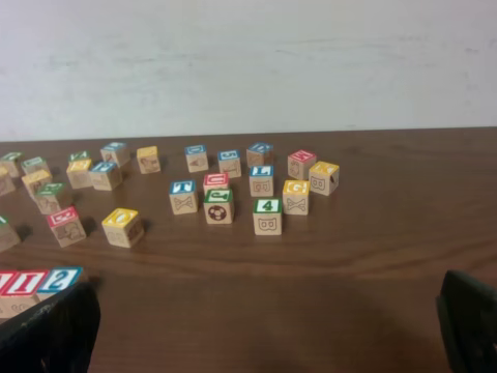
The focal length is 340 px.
Exercise: find the lateral displacement from the fingertips to the block at (121, 224). No need to be exact. Write numbers in words. fifteen centimetres to the left
how far do the fingers have to go forward to get to the block at (121, 224)
No need to be exact. Write numbers in words. twenty-four centimetres
Give me the range from the camera to the cube at (323, 172). No need to be exact. Write numbers in words. forty-three centimetres
Is the cube at (323, 172) left or right of the gripper, and by how much? No need to be exact. Write numbers in words. eight centimetres to the right
